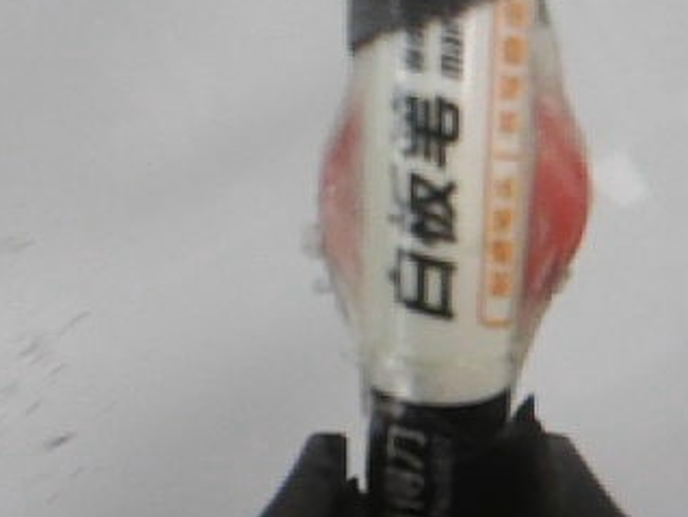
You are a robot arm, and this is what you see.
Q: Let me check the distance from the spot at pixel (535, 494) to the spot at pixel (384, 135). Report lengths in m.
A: 0.039
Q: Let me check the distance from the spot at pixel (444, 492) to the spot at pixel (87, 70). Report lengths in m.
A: 0.170
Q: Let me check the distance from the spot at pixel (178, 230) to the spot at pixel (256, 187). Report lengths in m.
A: 0.022
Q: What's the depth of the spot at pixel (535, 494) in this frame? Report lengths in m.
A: 0.102
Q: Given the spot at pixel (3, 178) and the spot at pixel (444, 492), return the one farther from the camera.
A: spot at pixel (3, 178)
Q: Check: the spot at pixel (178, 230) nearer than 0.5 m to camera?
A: yep
